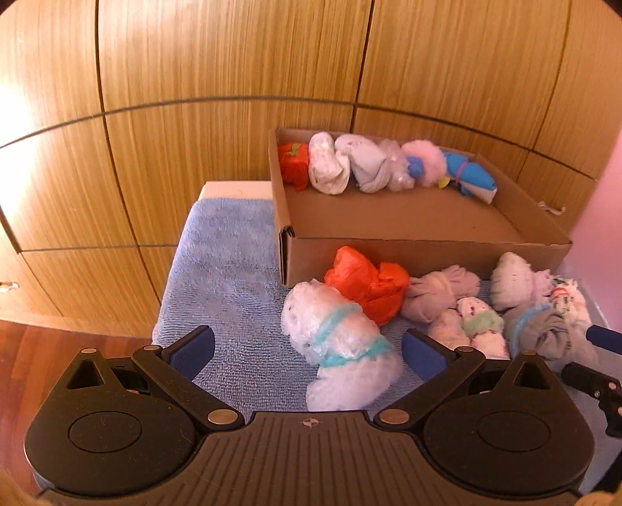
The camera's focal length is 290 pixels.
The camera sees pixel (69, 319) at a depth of 53 cm.
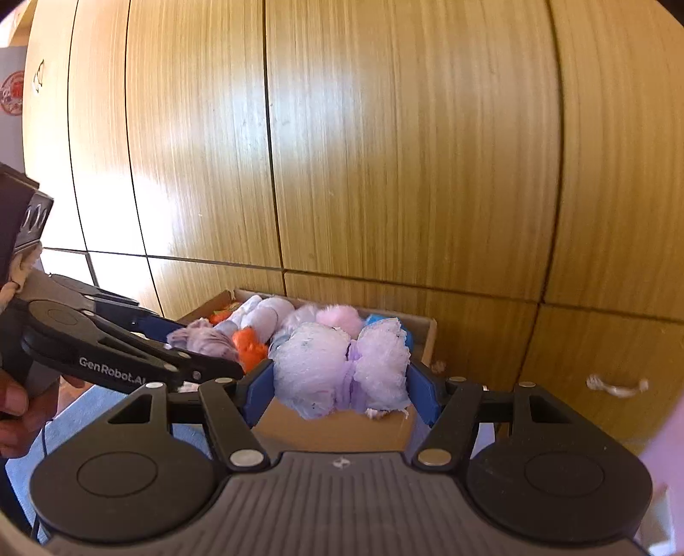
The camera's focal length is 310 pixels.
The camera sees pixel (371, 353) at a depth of 12 cm.
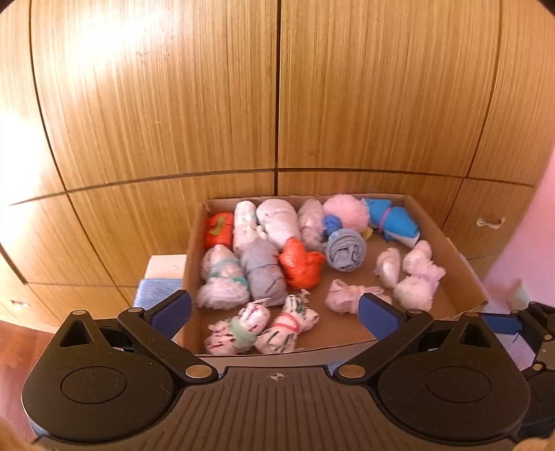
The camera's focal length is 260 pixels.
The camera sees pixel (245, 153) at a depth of 31 cm.
